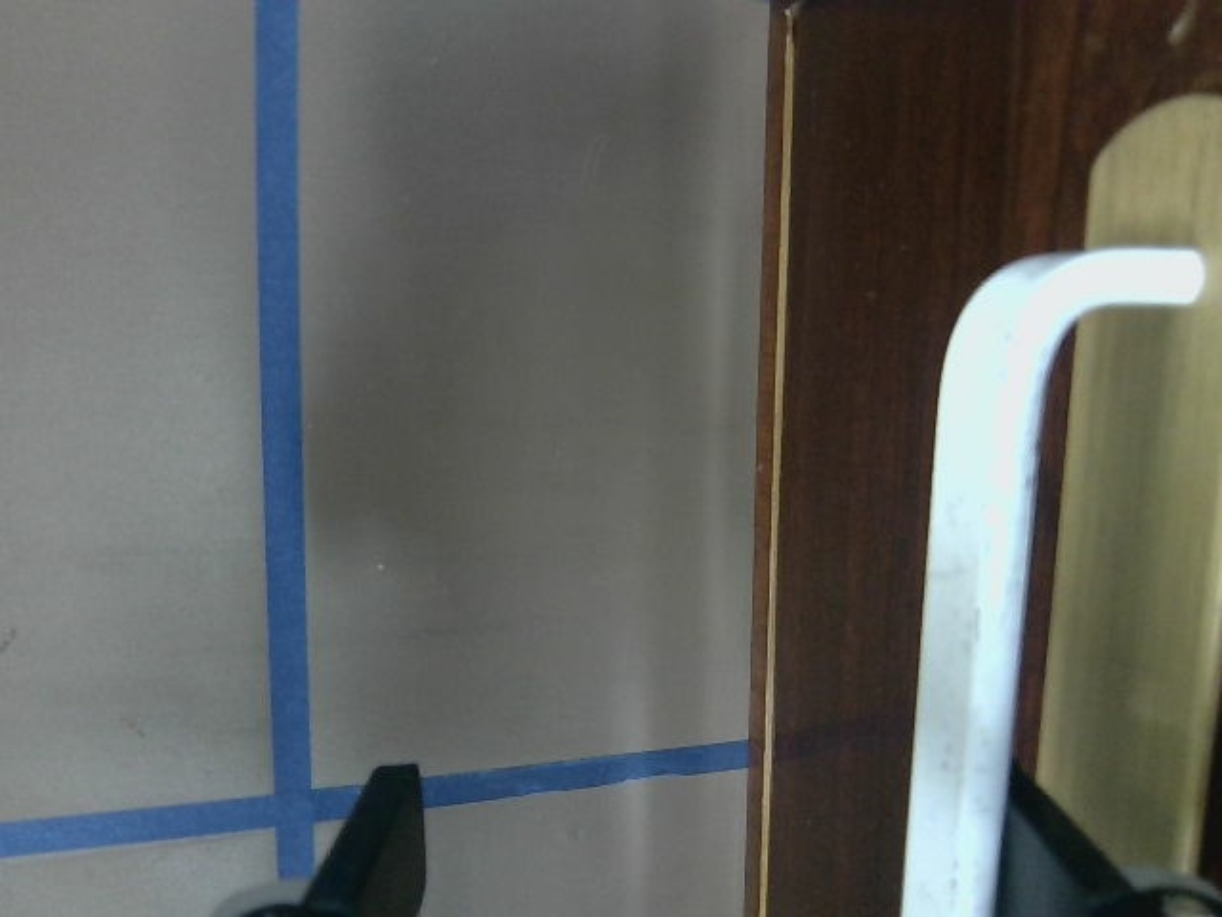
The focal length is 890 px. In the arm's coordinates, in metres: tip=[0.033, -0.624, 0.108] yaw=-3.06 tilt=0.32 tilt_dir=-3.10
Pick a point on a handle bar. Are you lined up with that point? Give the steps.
Handle bar: at (974, 610)
Where the gripper would land: (543, 611)
Offset right in the picture ≈ 0.028 m
Offset up in the picture ≈ 0.039 m
Picture right, in the arm's axes = (cos(yaw), sin(yaw)) = (cos(-3.06), sin(-3.06)) = (-0.997, -0.082)
Picture up, in the arm's axes = (-sin(yaw), cos(yaw)) = (0.082, -0.997)
Move = offset right · picture right + offset up · picture up = 0.028 · (-0.997, -0.082) + 0.039 · (0.082, -0.997) = (-0.025, -0.041) m
New position = tip + move = (0.033, -0.624) + (-0.025, -0.041) = (0.008, -0.665) m
Length of the move = √((-0.025)² + (-0.041)²) = 0.048 m
Lined up (within 0.02 m)? 0.048 ≥ 0.02, so no
